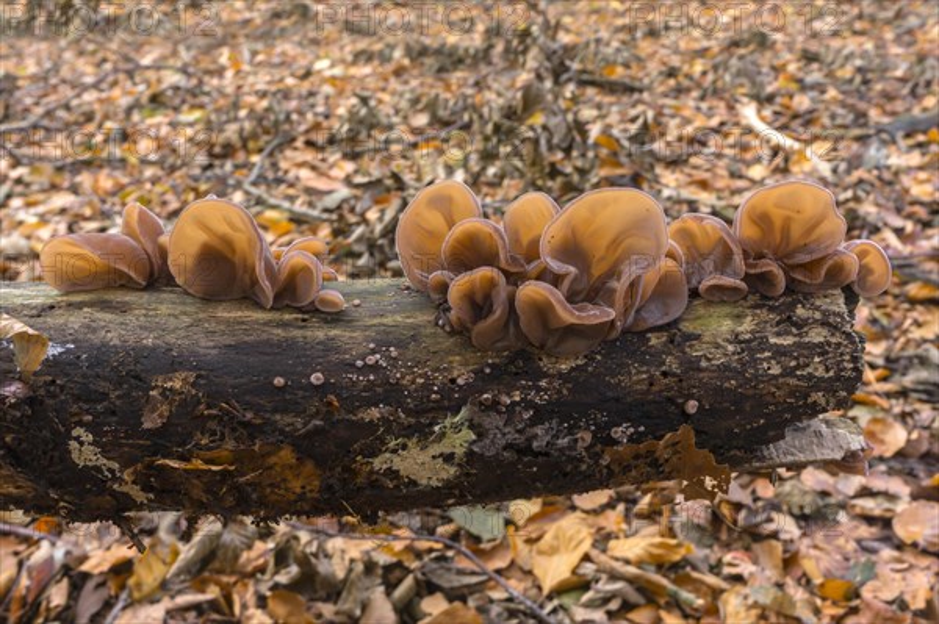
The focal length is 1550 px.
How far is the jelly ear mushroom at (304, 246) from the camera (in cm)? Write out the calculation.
Edges: (272, 249), (328, 250)
True size: about 2.5 cm
Size in pixels = sqrt((328 - 272)^2 + (250 - 249)^2) = 56 px
Depth = focal length * true size / size in pixels = 1550 * 2.5 / 56 = 69.2 cm
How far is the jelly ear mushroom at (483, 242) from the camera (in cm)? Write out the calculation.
Edges: (442, 261), (522, 262)
True size: about 3.4 cm
Size in pixels = sqrt((522 - 442)^2 + (262 - 261)^2) = 80 px
Depth = focal length * true size / size in pixels = 1550 * 3.4 / 80 = 65.9 cm
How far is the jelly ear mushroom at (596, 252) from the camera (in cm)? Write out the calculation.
Edges: (548, 268), (660, 205)
True size: about 5.3 cm
Size in pixels = sqrt((660 - 548)^2 + (268 - 205)^2) = 129 px
Depth = focal length * true size / size in pixels = 1550 * 5.3 / 129 = 63.7 cm
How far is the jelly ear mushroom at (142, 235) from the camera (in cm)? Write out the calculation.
Edges: (124, 208), (167, 274)
True size: about 3.5 cm
Size in pixels = sqrt((167 - 124)^2 + (274 - 208)^2) = 79 px
Depth = focal length * true size / size in pixels = 1550 * 3.5 / 79 = 68.7 cm
